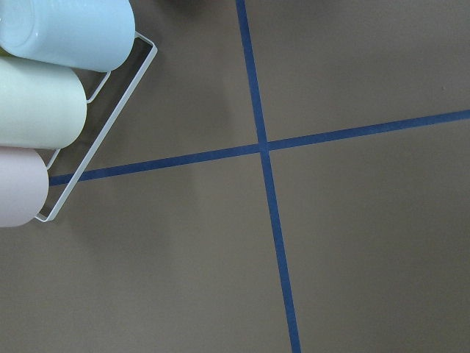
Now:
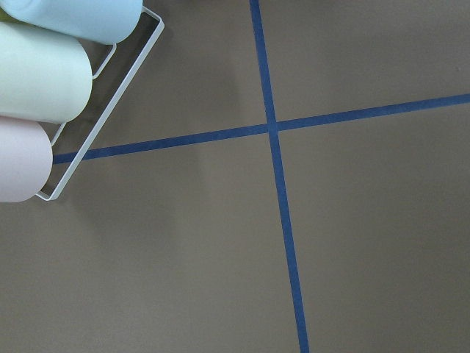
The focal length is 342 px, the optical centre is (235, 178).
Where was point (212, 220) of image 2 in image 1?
[206, 238]
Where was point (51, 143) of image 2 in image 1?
[47, 166]
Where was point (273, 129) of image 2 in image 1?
[264, 149]
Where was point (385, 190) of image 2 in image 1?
[374, 207]
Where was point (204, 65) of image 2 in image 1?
[196, 88]
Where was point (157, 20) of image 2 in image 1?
[150, 45]
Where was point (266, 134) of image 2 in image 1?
[258, 154]
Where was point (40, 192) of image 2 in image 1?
[38, 214]
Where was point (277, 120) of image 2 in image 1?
[268, 140]
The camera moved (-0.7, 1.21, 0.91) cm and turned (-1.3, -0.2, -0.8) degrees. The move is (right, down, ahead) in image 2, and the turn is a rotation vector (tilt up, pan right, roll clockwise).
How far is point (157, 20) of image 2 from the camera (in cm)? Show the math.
Same point in image 1: (150, 45)
Lens distortion: small
With the camera's turn undone = (150, 45) rotated by (1.3, 0.2, 0.8) degrees = (152, 35)
Disparity in y = 35 - 20 = 15 px
Pixels from centre = 35 - 178 = -143 px
Depth = (focal length * move down - pixels from centre * move ahead) / disparity = (342 * 1.21 - (-143) * 0.91) / 15 = (413.82 - (-130.13)) / 15 = 543.95 / 15 = 36.3 cm
